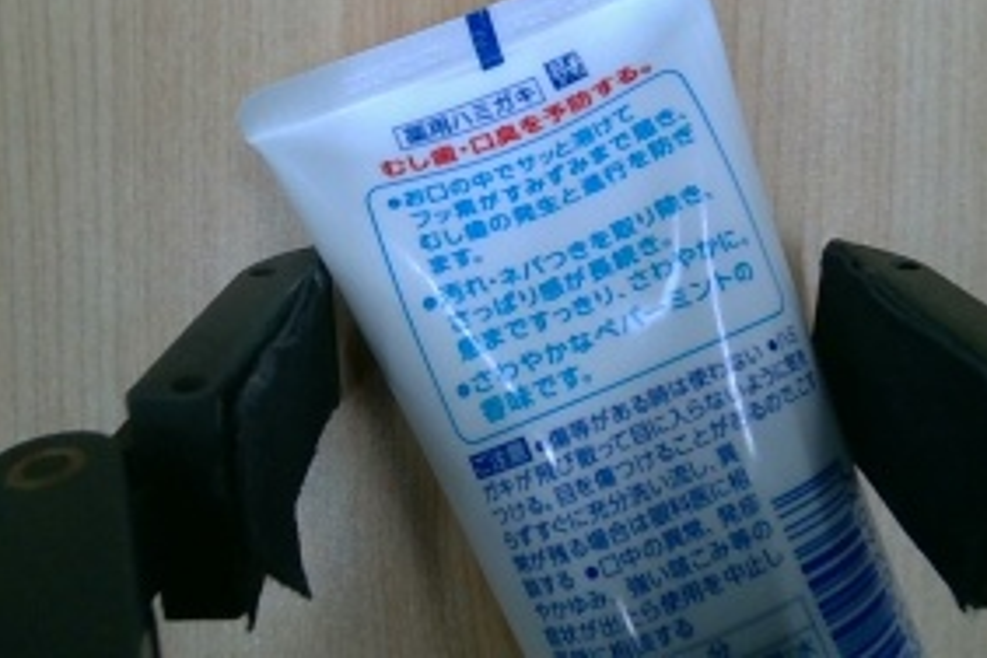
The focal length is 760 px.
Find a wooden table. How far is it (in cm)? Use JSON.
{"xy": [36, 29], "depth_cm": 10.3}
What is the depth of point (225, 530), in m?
0.064
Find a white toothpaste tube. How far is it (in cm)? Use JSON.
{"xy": [561, 253], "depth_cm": 7.5}
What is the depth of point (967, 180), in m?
0.108
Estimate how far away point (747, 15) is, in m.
0.106
